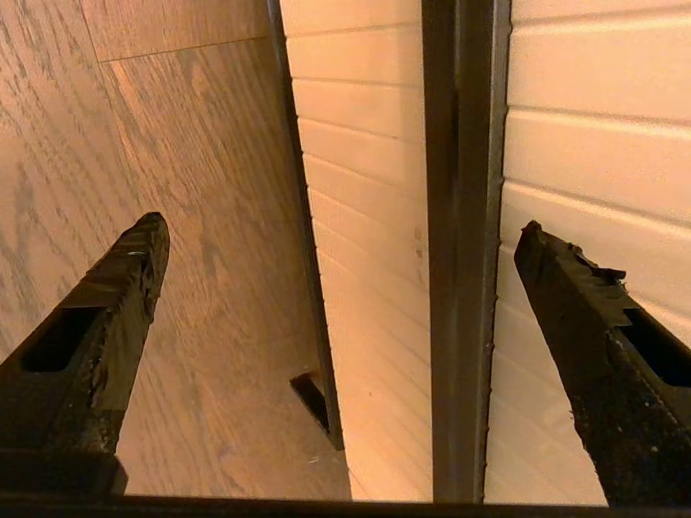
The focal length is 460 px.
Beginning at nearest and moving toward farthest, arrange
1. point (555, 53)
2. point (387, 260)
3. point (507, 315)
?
1. point (555, 53)
2. point (507, 315)
3. point (387, 260)

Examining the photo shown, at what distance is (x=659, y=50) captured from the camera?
0.327 ft

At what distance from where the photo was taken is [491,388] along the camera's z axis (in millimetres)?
185

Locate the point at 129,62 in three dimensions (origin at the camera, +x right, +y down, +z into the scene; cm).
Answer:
(-15.4, -14.1, 31.7)

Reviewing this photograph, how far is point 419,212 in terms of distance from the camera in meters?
0.195

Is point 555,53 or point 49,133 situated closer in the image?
point 555,53

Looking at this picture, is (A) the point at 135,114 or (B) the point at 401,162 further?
(A) the point at 135,114

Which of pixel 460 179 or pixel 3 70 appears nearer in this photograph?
pixel 460 179

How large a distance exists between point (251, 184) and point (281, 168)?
3.1 centimetres

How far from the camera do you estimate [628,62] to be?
105mm

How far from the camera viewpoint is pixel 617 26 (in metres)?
0.105

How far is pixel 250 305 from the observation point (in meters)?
0.442

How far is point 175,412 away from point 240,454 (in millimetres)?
104

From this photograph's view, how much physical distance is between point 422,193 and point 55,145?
271mm

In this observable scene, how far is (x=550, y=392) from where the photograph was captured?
0.157m

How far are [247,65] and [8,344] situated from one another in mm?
290

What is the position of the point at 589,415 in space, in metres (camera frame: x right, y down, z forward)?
(0.048, 0.031, 0.095)

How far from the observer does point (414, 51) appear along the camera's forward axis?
0.167 meters

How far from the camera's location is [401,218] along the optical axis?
0.209 m

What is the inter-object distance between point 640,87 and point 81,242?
14.10 inches

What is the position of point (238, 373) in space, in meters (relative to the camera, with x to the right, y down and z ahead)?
(-0.109, 0.117, 0.462)

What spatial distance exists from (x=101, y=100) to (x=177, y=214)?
102 millimetres

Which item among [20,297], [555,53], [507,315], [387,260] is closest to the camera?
[555,53]
